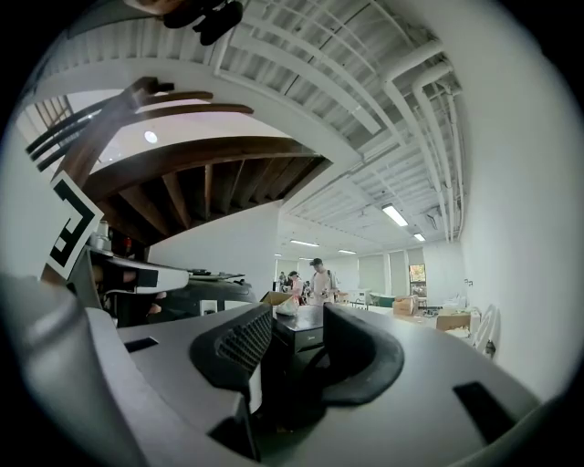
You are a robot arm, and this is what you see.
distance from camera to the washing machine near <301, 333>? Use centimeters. 70.6 centimeters.
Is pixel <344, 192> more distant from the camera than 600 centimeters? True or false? False.
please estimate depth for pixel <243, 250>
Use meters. 2.140 meters.
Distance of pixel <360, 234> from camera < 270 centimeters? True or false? False.
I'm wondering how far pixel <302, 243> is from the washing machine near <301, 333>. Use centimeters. 451.0 centimeters.
